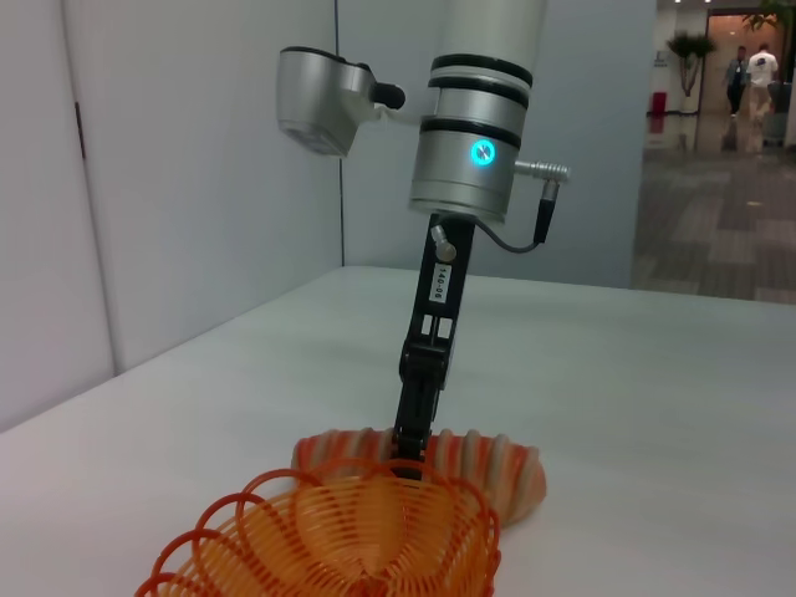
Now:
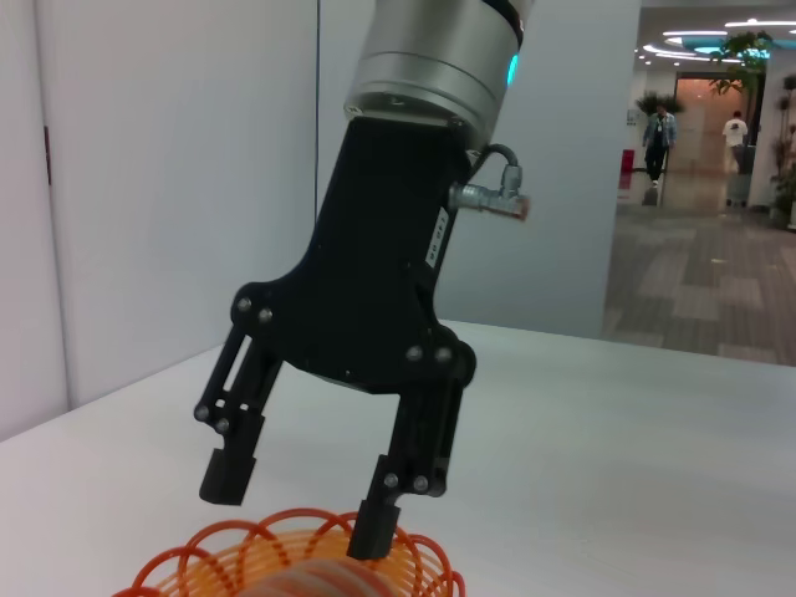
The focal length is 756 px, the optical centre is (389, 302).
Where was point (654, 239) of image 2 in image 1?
[688, 184]
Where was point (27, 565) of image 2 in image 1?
[95, 516]
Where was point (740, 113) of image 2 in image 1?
[771, 49]
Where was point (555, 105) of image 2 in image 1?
[581, 52]
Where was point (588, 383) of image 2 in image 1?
[620, 331]
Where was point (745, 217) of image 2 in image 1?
[782, 157]
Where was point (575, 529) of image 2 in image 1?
[608, 470]
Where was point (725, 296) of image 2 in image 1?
[762, 239]
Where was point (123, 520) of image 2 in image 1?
[180, 473]
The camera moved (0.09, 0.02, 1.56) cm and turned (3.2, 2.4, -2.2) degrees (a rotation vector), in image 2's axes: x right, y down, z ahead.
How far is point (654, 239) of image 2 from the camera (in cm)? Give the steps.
Match in image 1: (688, 184)
Lens distortion: small
Corrected for the turn = (688, 184) rotated by (-3.2, -2.4, 2.2) degrees = (654, 239)
Disparity in x = 654 - 654 = 0 px, too small to triangulate
Depth ≈ 368.2 cm
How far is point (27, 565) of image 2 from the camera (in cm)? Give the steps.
Match in image 1: (95, 516)
Lens distortion: small
Corrected for the turn = (95, 516) rotated by (-3.2, -2.4, 2.2) degrees = (43, 554)
Disparity in x = 43 - 27 = 16 px
Pixels from centre = 43 - 389 = -346 px
Depth = (focal length × move right - pixels from centre × move ahead) / disparity = (756 × 0.09 - (-346) × 1.56) / 16 = (68.04 - (-539.76)) / 16 = 607.8 / 16 = 38.0 cm
